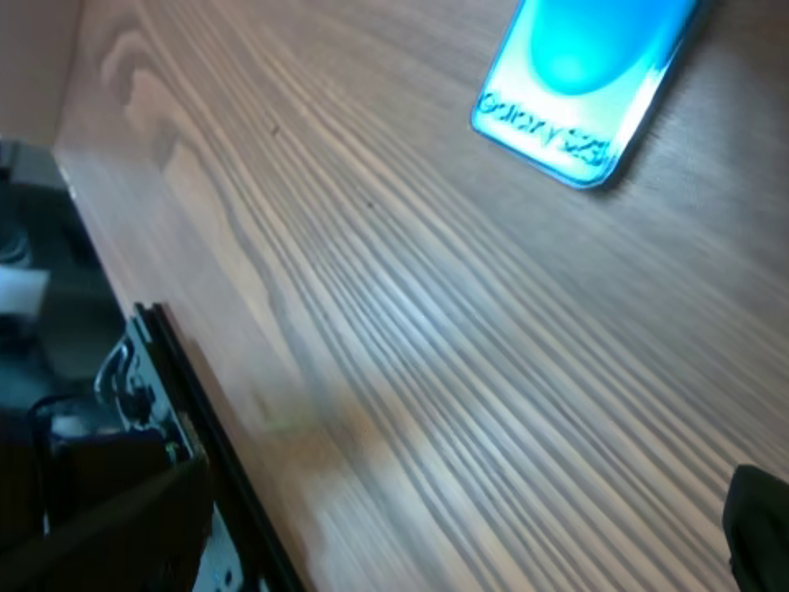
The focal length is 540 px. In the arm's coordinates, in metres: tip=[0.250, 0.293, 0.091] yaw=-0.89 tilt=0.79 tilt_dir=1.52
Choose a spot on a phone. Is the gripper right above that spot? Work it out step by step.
Phone: at (585, 55)
Going straight down, the gripper lands at: (656, 418)
Gap right in the picture ≈ -0.021 m
Gap up in the picture ≈ 0.126 m
Picture right, in the arm's axes = (cos(yaw), sin(yaw)) = (cos(-0.89), sin(-0.89)) = (0.629, -0.777)
Picture up, in the arm's axes = (-sin(yaw), cos(yaw)) = (0.777, 0.629)
Move = gap right * picture right + gap up * picture up = -0.021 * (0.629, -0.777) + 0.126 * (0.777, 0.629) = (0.085, 0.096) m
New position = tip + move = (0.250, 0.293) + (0.085, 0.096) = (0.335, 0.389) m
Length of the move = sqrt(0.085^2 + 0.096^2) = 0.128 m
Lined up (within 0.02 m)? 0.128 >= 0.02, so no
